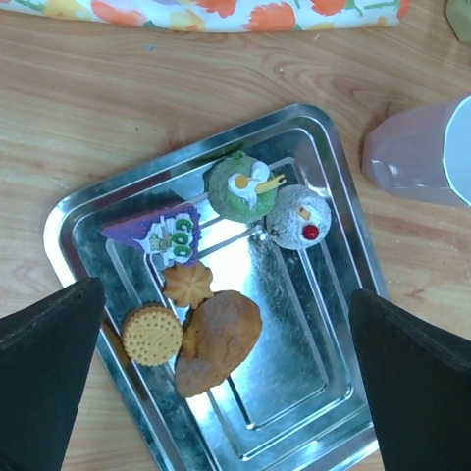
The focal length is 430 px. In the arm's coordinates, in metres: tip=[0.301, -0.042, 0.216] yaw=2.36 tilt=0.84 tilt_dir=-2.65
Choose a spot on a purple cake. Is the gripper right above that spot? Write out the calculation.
Purple cake: pixel (160, 233)
Spot straight below the gripper: (156, 247)
Offset right in the image ≈ 0.003 m
Offset up in the image ≈ 0.010 m
Image right, in the arm's axes = (cos(yaw), sin(yaw)) = (cos(2.36), sin(2.36)) = (-0.710, 0.704)
Image up, in the arm's axes = (-sin(yaw), cos(yaw)) = (-0.704, -0.710)
Move = offset right · image right + offset up · image up = 0.003 · (-0.710, 0.704) + 0.010 · (-0.704, -0.710) = (-0.009, -0.005) m
Goal = tip + move = (0.301, -0.042) + (-0.009, -0.005) = (0.292, -0.047) m
Length of the move = √((-0.009)² + (-0.005)²) = 0.010 m
Lined up (within 0.02 m)? 0.010 < 0.02, so yes
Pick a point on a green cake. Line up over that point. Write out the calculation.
Green cake: pixel (244, 183)
Spot straight below the gripper: (156, 247)
Offset right in the image ≈ 0.067 m
Offset up in the image ≈ 0.048 m
Image right, in the arm's axes = (cos(yaw), sin(yaw)) = (cos(2.36), sin(2.36)) = (-0.710, 0.704)
Image up, in the arm's axes = (-sin(yaw), cos(yaw)) = (-0.704, -0.710)
Move = offset right · image right + offset up · image up = 0.067 · (-0.710, 0.704) + 0.048 · (-0.704, -0.710) = (-0.081, 0.013) m
Goal = tip + move = (0.301, -0.042) + (-0.081, 0.013) = (0.220, -0.029) m
Length of the move = √((-0.081)² + 0.013²) = 0.082 m
Lined up to begin with (within 0.02 m)? 0.082 ≥ 0.02, so no
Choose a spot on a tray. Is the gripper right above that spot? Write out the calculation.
Tray: pixel (282, 419)
Spot straight below the gripper: (156, 247)
Offset right in the image ≈ 0.126 m
Offset up in the image ≈ -0.171 m
Image right, in the arm's axes = (cos(yaw), sin(yaw)) = (cos(2.36), sin(2.36)) = (-0.710, 0.704)
Image up, in the arm's axes = (-sin(yaw), cos(yaw)) = (-0.704, -0.710)
Move = offset right · image right + offset up · image up = 0.126 · (-0.710, 0.704) + (-0.171) · (-0.704, -0.710) = (0.031, 0.210) m
Goal = tip + move = (0.301, -0.042) + (0.031, 0.210) = (0.332, 0.168) m
Length of the move = √(0.031² + 0.210²) = 0.212 m
Lined up (within 0.02 m)? 0.212 ≥ 0.02, so no
